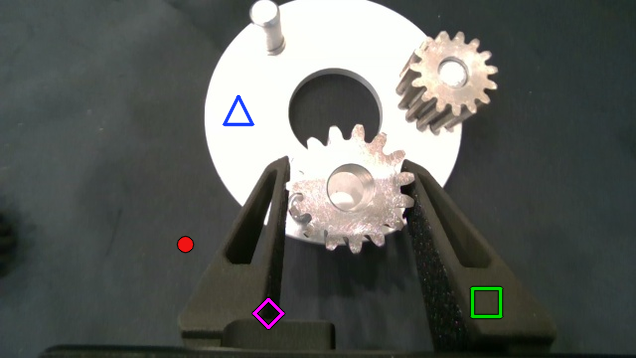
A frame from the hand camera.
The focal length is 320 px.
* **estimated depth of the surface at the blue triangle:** 16.9 cm
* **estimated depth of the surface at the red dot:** 16.5 cm
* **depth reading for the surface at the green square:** 6.9 cm
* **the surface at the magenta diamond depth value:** 7.2 cm
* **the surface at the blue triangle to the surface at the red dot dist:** 7.5 cm
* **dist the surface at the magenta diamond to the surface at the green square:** 4.7 cm
